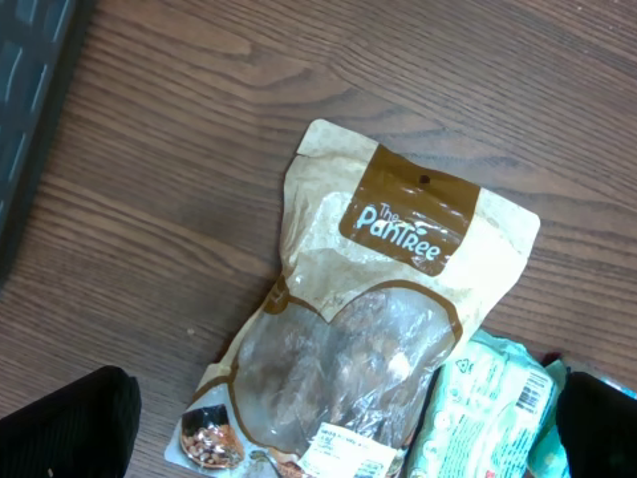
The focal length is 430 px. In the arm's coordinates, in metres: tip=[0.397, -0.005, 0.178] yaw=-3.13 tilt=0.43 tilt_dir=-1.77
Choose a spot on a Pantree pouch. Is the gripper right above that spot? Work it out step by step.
Pantree pouch: at (408, 244)
Going straight down, the gripper lands at: (315, 290)
Error right in the image ≈ 0.054 m
Error up in the image ≈ 0.025 m
Image right, in the arm's axes = (cos(yaw), sin(yaw)) = (cos(-3.13), sin(-3.13)) = (-1.000, -0.012)
Image up, in the arm's axes = (-sin(yaw), cos(yaw)) = (0.012, -1.000)
Move = error right × image right + error up × image up = 0.054 × (-1.000, -0.012) + 0.025 × (0.012, -1.000) = (-0.054, -0.026) m
New position = tip + move = (0.397, -0.005) + (-0.054, -0.026) = (0.343, -0.031) m
Distance to move = √((-0.054)² + (-0.026)²) = 0.060 m
Lined up (within 0.02 m)? 0.060 ≥ 0.02, so no
